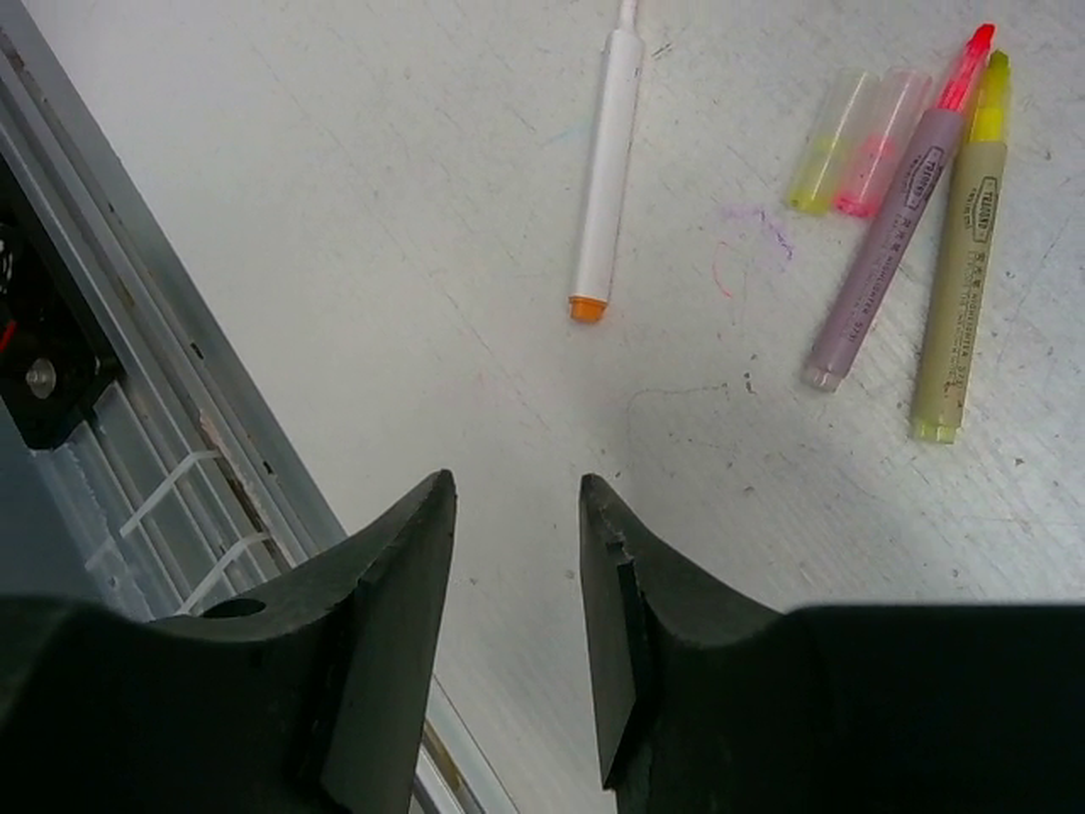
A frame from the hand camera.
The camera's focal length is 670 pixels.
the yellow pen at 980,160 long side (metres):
0.105
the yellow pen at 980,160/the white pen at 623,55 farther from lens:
white pen
